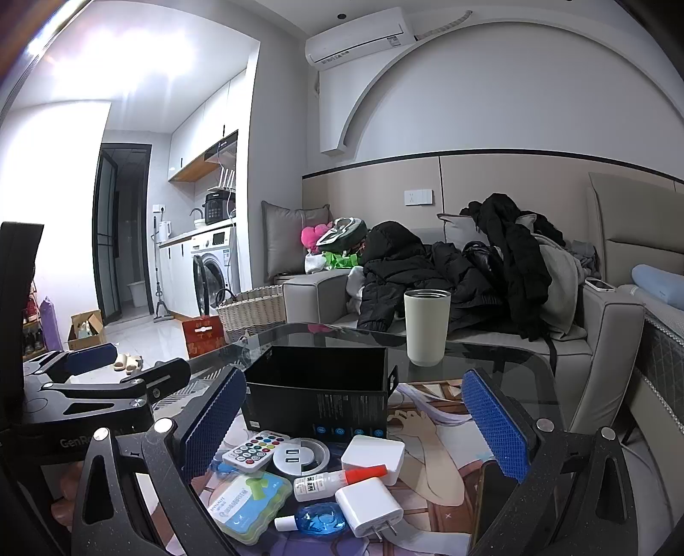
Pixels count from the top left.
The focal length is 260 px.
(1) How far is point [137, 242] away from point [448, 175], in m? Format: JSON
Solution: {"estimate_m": 3.404}
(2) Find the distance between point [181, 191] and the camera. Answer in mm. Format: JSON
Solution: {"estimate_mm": 2583}
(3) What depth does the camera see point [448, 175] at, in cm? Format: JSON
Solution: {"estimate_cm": 133.6}
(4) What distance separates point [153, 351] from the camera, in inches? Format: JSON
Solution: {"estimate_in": 61.3}
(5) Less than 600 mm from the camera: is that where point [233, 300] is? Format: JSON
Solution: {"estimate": false}
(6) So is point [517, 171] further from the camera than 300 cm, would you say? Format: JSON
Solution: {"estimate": false}
